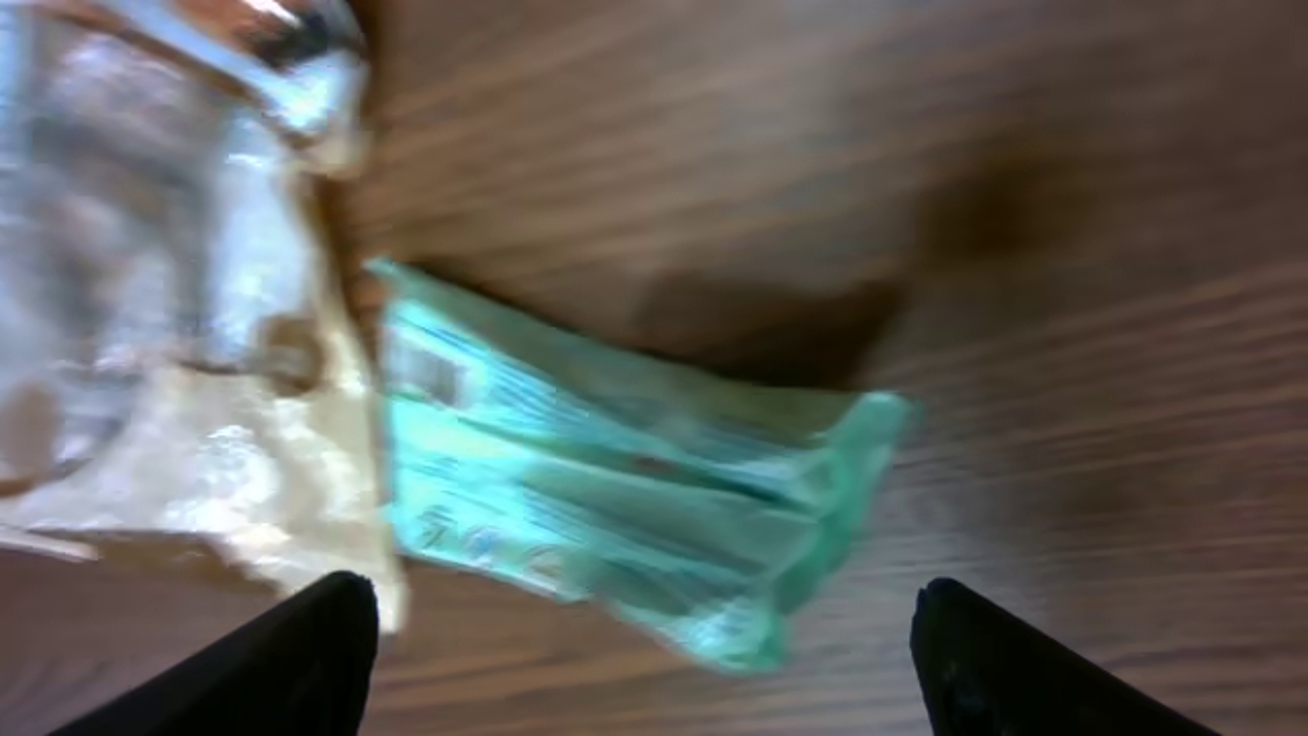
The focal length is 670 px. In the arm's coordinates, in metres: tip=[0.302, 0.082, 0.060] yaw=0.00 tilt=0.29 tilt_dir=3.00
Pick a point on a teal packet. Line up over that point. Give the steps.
Teal packet: at (646, 487)
Where the gripper would land: (712, 458)
Gap right in the image ≈ -0.014 m
Gap up in the image ≈ -0.009 m
Image right, in the arm's axes = (cos(yaw), sin(yaw)) = (cos(0.00), sin(0.00)) = (1.000, 0.000)
Image up, in the arm's axes = (-sin(yaw), cos(yaw)) = (0.000, 1.000)
Move = gap right × image right + gap up × image up = -0.014 × (1.000, 0.000) + (-0.009) × (0.000, 1.000) = (-0.014, -0.009) m
Target = tip + move = (0.302, 0.082) + (-0.014, -0.009) = (0.288, 0.073) m
Length of the move = √((-0.014)² + (-0.009)²) = 0.017 m
Lined up before moving (within 0.02 m)? 0.017 < 0.02, so yes
